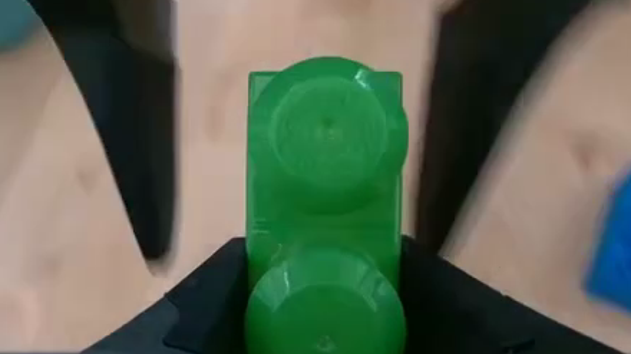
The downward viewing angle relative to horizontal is 60 degrees.
